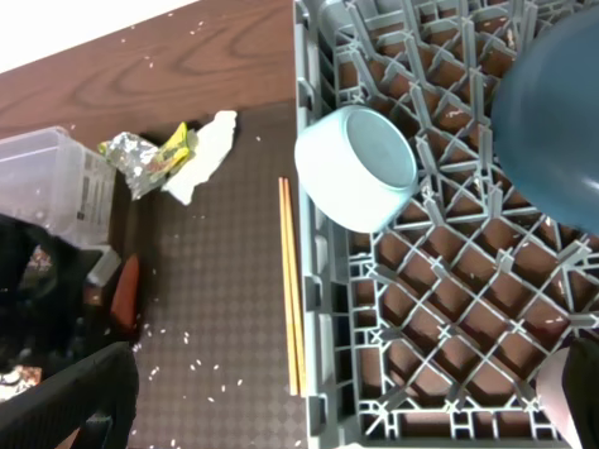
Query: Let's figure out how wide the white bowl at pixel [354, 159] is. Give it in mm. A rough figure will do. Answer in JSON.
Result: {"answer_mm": 103}
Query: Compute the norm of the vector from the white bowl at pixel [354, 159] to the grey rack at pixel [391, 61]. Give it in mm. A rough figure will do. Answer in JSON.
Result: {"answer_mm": 187}
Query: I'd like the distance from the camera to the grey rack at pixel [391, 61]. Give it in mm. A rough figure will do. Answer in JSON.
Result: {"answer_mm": 457}
